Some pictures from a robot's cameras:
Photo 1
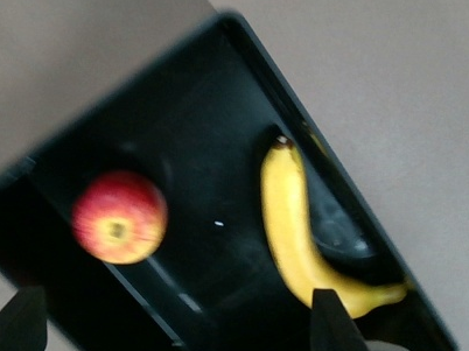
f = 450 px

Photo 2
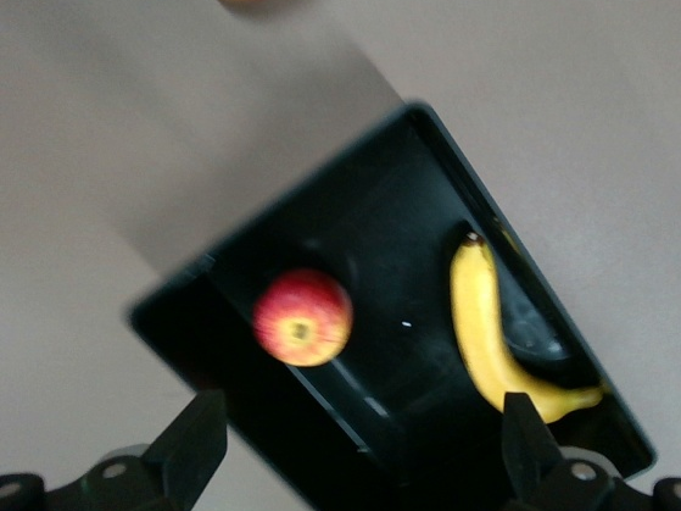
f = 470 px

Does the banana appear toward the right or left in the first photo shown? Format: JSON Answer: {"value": "right"}
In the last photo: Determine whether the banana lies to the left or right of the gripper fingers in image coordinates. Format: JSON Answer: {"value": "right"}
